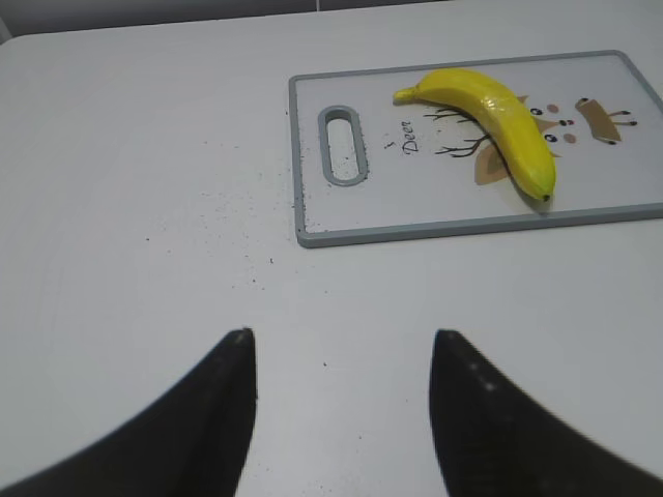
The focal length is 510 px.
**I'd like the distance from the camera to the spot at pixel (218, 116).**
That's 51.2 centimeters.

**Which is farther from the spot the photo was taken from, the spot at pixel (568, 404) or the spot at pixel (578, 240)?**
Farther: the spot at pixel (578, 240)

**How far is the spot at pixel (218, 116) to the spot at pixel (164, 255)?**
17.3 centimeters

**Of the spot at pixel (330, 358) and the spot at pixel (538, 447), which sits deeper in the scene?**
The spot at pixel (330, 358).

